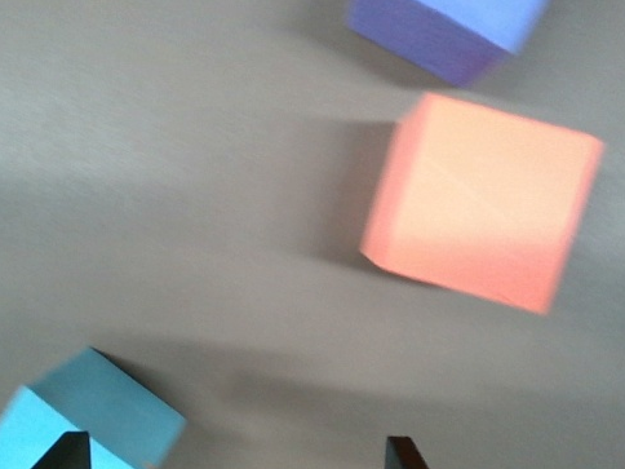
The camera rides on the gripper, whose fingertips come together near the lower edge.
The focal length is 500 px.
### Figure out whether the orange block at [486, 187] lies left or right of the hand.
Hmm, right.

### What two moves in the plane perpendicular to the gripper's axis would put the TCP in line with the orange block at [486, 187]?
Move the gripper 8.4 cm right and 9.0 cm up.

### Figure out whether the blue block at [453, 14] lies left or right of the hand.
Hmm, right.

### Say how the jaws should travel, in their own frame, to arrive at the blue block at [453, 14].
The TCP reaches the blue block at [453, 14] after a tool-frame translation of 7.1 cm right, 14.7 cm up and 1.3 cm forward.

